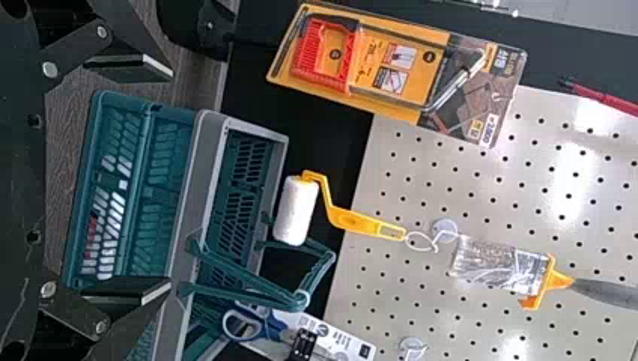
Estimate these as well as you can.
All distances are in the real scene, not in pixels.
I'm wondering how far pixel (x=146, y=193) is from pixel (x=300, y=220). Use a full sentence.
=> Taking depth into account, pixel (x=300, y=220) and pixel (x=146, y=193) are 17 centimetres apart.
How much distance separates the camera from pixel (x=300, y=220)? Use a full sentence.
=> Seen from the camera, pixel (x=300, y=220) lies at a depth of 40 centimetres.
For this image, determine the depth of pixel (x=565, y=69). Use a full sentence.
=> The distance between the camera and pixel (x=565, y=69) comes out to 46 centimetres.
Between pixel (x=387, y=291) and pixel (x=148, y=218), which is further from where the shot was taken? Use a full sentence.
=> Measured from the camera, the farther of pixel (x=148, y=218) and pixel (x=387, y=291) is pixel (x=387, y=291).
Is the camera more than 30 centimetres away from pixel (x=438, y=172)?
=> yes
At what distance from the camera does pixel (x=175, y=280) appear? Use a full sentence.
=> From the lens, pixel (x=175, y=280) is about 33 centimetres away.
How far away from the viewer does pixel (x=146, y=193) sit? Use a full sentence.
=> Pixel (x=146, y=193) is at a depth of 35 centimetres.
